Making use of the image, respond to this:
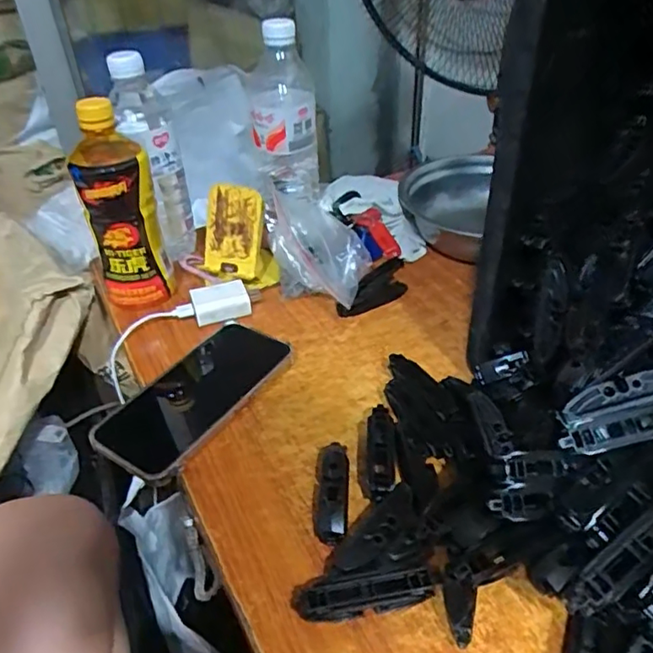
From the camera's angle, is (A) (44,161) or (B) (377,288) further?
(A) (44,161)

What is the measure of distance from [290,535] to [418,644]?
102 mm

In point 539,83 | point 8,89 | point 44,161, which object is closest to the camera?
point 539,83

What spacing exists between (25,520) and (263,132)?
42.3 cm

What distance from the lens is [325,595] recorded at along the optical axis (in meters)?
0.326

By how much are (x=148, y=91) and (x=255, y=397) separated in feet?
1.104

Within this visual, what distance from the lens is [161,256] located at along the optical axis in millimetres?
575

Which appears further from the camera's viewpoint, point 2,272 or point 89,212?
point 2,272

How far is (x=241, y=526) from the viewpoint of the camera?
0.374 metres

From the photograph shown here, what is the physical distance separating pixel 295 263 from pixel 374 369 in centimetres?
12.9

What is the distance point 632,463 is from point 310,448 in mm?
211

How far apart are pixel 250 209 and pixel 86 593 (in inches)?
14.18

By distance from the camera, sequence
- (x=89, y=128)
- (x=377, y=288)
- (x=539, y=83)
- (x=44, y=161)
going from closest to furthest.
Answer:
(x=539, y=83)
(x=89, y=128)
(x=377, y=288)
(x=44, y=161)

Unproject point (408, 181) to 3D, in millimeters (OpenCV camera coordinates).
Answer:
(94, -166, 662)

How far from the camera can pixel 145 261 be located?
21.39 inches

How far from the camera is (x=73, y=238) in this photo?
90.7 centimetres

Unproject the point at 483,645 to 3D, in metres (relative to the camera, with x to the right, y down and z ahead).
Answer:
(0.086, 0.175, 0.315)

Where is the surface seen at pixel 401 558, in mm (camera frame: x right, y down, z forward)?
(44, 138, 341)

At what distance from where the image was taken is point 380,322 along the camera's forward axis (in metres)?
0.546

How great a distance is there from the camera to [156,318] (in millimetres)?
549

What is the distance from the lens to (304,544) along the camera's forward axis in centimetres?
36.7

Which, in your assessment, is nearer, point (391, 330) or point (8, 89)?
point (391, 330)

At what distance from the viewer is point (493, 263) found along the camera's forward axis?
1.342ft
